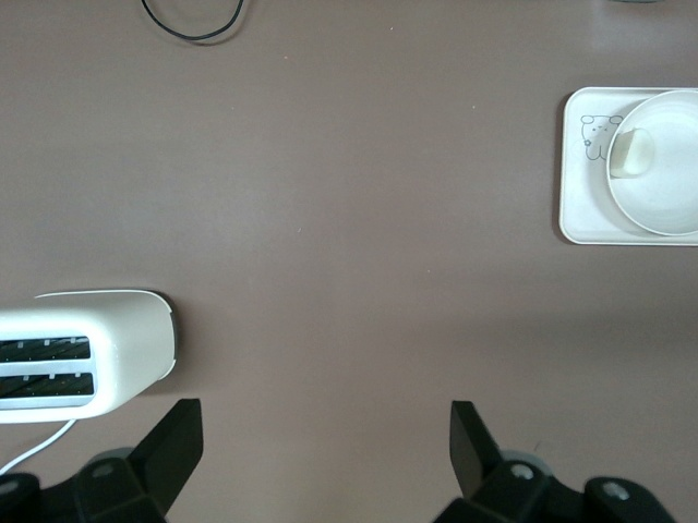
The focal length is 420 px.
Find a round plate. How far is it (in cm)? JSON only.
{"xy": [668, 190], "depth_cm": 59.6}
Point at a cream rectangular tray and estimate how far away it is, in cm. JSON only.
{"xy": [578, 213], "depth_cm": 60.6}
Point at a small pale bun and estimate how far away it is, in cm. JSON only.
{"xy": [630, 153], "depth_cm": 58.1}
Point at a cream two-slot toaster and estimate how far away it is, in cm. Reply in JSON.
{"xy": [82, 353], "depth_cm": 49.1}
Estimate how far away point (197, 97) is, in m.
0.60
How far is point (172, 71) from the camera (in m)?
0.59
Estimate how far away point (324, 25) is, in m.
0.59
